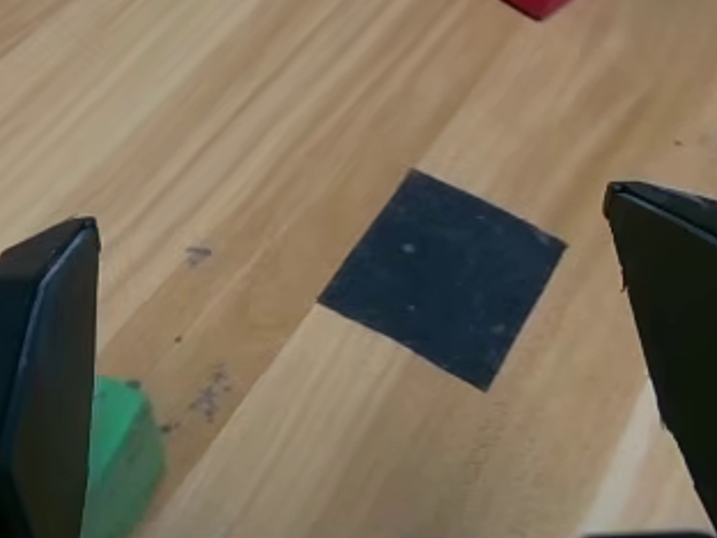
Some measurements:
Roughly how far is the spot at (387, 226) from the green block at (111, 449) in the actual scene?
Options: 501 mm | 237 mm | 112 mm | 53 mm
112 mm
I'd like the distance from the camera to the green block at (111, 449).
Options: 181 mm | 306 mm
181 mm
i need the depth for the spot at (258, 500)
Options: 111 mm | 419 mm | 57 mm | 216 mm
216 mm
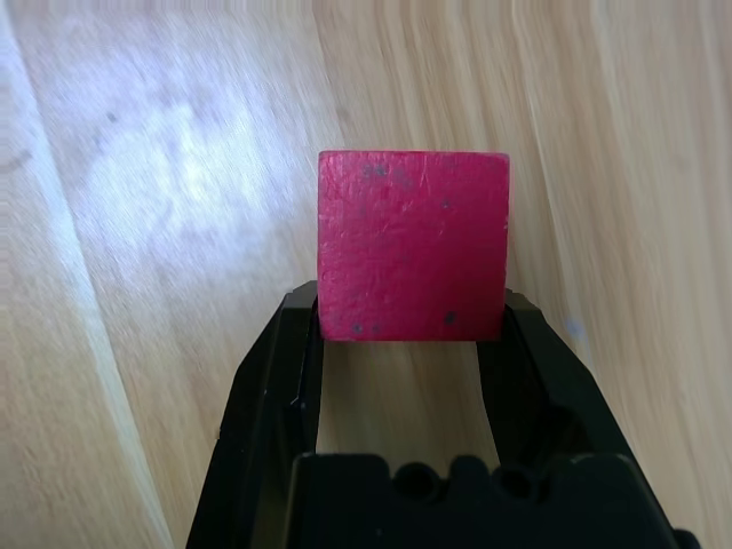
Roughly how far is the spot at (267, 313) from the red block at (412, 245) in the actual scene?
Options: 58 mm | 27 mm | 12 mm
58 mm
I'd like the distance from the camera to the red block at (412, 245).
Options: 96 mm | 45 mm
96 mm
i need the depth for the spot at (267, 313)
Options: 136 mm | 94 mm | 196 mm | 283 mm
136 mm
